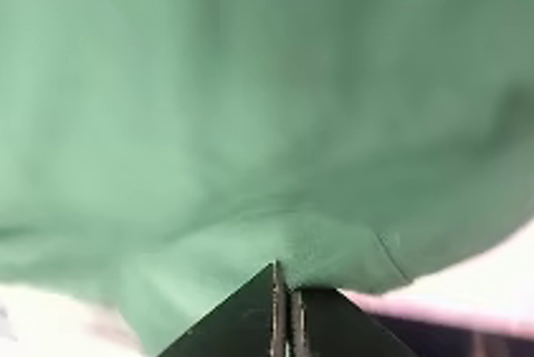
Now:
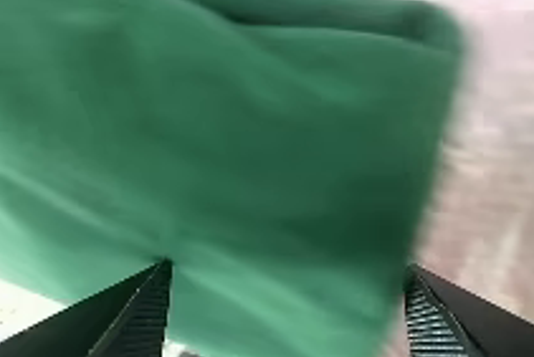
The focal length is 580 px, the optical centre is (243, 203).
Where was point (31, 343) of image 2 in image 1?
on the gripper
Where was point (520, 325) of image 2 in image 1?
on the gripper
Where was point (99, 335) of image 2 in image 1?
on the gripper
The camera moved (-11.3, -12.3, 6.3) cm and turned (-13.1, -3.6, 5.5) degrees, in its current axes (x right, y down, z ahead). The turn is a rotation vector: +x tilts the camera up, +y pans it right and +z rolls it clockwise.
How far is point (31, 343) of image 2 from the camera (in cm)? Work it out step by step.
Match in image 1: it moves with the camera, so can't triangulate
Depth ≈ 11.7 cm
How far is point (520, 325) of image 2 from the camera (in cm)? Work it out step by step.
Match in image 1: it moves with the camera, so can't triangulate
Depth ≈ 13.0 cm
